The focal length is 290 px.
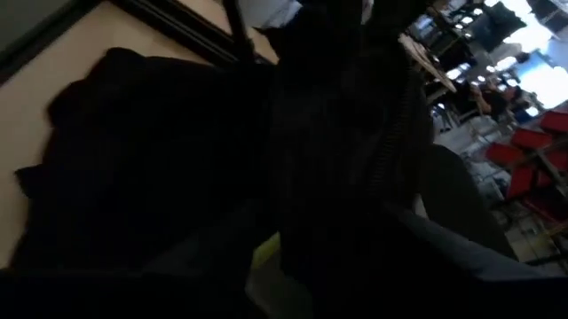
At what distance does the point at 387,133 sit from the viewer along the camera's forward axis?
4.24 inches

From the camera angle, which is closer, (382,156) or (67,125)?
(382,156)

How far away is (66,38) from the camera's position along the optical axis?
31.9cm

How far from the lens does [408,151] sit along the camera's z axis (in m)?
0.110

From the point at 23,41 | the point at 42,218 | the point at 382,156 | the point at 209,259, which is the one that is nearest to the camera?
the point at 209,259

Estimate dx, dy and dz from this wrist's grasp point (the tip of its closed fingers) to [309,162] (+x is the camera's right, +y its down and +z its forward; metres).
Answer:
(-0.001, -0.018, 0.002)

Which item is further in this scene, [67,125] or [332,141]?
[67,125]

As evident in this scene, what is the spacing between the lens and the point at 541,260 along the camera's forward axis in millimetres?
2323

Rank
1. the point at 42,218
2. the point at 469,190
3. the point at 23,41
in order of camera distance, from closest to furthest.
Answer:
the point at 42,218, the point at 23,41, the point at 469,190

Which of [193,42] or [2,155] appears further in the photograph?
[193,42]

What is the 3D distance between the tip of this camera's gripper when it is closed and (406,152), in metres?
0.042

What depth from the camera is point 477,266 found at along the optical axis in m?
0.059

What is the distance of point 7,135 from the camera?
9.43 inches

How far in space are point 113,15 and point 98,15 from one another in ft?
0.063

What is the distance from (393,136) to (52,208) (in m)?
0.234

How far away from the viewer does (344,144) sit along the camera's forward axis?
0.110m

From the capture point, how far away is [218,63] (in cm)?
45.5

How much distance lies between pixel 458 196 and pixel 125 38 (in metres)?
0.490

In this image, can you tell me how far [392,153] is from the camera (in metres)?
0.107

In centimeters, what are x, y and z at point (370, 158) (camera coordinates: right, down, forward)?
(3.2, -0.1, 10.7)

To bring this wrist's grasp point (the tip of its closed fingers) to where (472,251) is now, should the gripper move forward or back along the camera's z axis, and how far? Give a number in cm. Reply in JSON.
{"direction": "back", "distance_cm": 4.3}

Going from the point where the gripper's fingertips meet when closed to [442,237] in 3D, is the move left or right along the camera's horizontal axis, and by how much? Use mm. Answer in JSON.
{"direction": "right", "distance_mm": 30}

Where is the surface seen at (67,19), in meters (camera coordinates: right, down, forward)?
(-0.254, -0.166, 0.333)

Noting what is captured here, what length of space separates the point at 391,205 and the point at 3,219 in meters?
0.271

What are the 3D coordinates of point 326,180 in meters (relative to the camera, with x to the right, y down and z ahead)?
(0.016, 0.007, 0.109)

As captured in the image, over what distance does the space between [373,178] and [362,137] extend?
16 mm

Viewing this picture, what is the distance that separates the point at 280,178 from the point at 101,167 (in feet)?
0.550
